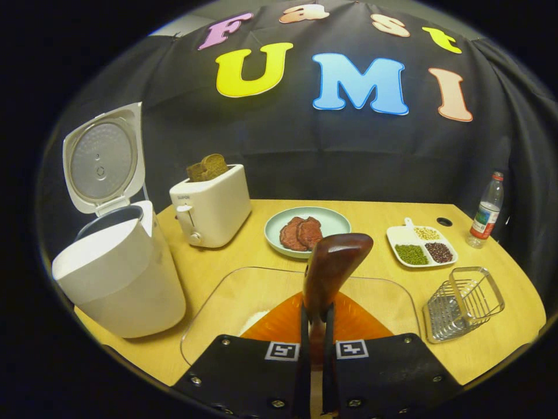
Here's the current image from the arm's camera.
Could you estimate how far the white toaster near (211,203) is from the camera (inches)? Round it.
Close to 15 in.
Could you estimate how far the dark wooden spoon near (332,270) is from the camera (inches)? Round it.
Close to 3 in.
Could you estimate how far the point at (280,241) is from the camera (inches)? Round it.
Close to 16 in.
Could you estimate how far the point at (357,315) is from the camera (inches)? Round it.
Close to 4 in.
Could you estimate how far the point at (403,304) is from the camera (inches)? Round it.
Close to 8 in.
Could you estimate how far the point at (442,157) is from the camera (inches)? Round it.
Close to 19 in.
